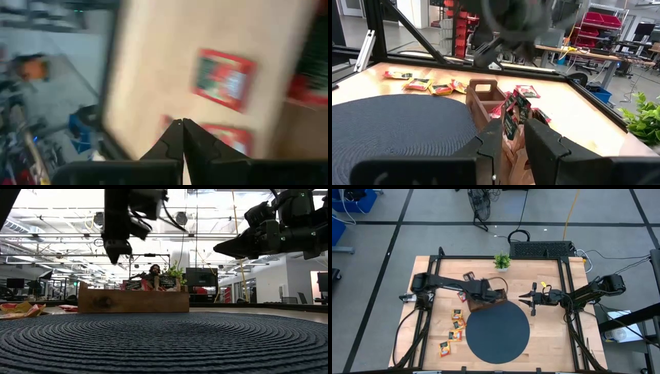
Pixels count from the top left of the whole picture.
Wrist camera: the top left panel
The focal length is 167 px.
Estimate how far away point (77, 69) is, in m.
2.217
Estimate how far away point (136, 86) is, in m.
0.322
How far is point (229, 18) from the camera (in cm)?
18.8
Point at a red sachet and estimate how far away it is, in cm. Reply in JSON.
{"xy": [224, 80], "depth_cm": 20.8}
